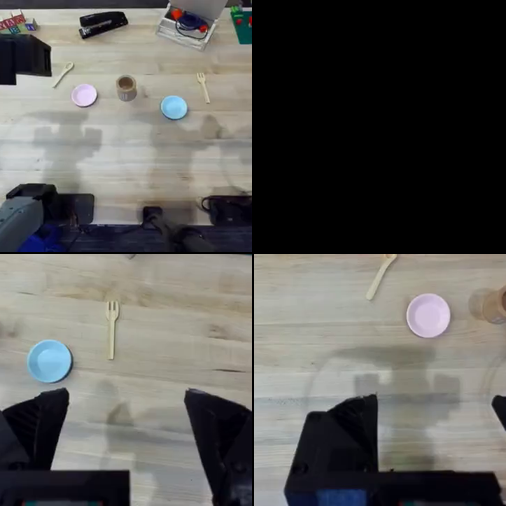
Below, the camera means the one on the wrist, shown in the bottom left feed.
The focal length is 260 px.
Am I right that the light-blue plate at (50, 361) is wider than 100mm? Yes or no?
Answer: No
